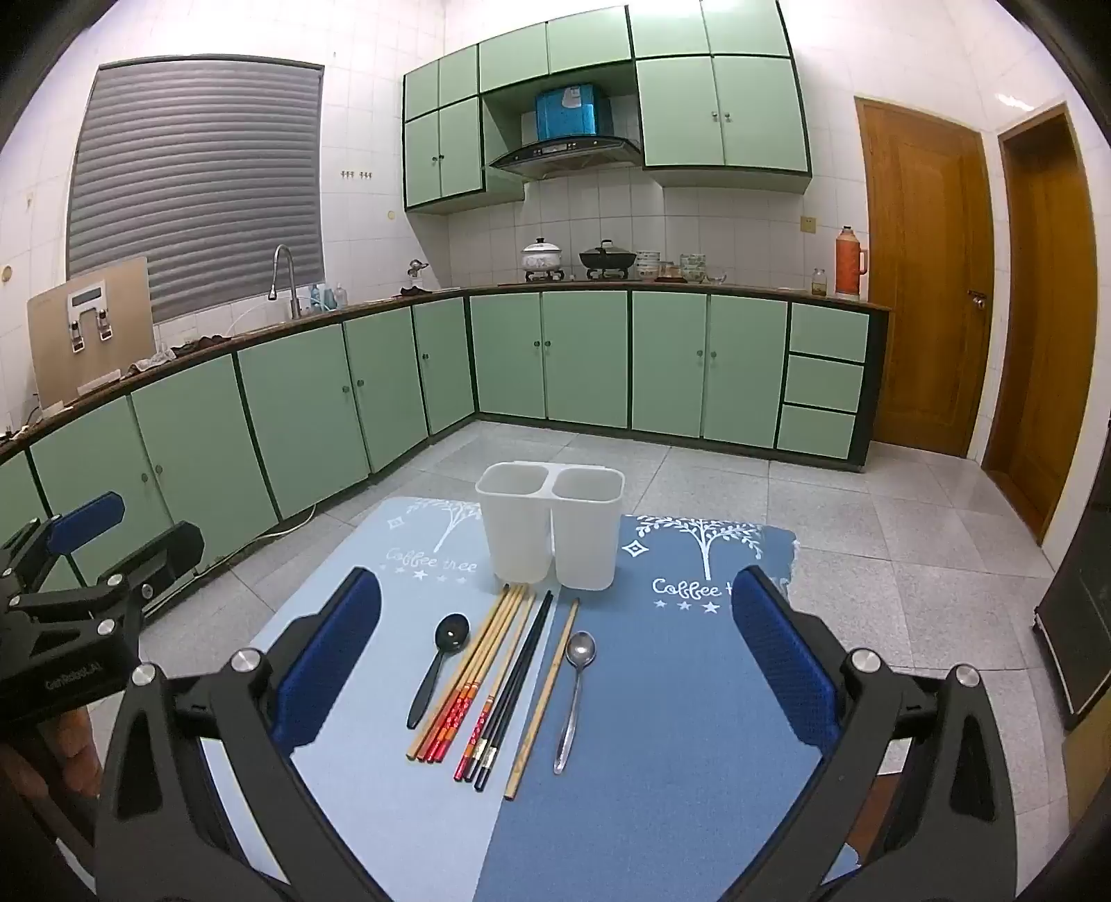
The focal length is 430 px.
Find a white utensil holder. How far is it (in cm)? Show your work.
Location: (530, 502)
Edge pixels: (483, 517), (618, 530)
Apparent size = √((618 - 483)² + (530 - 517)²) = 136 px
Actual size ≈ 14.1 cm
Depth = focal length × actual size / apparent size = 430 × 14.1 / 136 = 44.6 cm
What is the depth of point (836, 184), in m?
1.553
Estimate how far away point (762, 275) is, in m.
1.971
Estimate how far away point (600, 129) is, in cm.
182.3
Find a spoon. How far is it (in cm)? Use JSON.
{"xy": [453, 631], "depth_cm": 39.1}
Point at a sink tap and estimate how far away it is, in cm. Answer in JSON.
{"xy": [295, 308], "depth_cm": 166.7}
